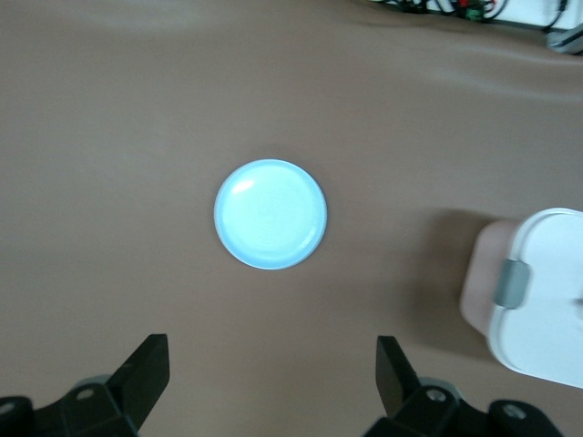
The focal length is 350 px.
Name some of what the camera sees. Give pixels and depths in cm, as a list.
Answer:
- white lidded box [546,285]: 48.0 cm
- light blue plate [271,214]: 61.0 cm

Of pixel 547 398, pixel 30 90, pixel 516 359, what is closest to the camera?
pixel 516 359

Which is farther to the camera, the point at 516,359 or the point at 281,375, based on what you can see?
the point at 281,375

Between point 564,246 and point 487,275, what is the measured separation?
0.354 ft

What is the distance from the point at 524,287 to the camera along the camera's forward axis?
1.561 ft

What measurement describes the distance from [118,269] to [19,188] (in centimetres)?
21.7

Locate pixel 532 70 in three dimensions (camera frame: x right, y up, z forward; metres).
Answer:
(0.418, 0.267, 0.615)

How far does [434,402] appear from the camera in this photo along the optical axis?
0.332 feet

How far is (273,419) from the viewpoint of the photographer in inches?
25.06

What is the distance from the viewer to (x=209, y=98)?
59.9 cm

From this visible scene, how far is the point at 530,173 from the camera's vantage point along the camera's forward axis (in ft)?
2.057

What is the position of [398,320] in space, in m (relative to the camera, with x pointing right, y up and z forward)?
(0.187, -0.178, 0.634)

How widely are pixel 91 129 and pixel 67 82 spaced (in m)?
0.087

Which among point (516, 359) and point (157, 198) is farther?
point (157, 198)

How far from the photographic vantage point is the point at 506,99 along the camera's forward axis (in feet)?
2.025

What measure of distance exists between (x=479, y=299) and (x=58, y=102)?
764 millimetres

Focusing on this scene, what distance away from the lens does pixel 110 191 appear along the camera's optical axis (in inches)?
23.73

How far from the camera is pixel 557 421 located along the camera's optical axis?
2.150 ft
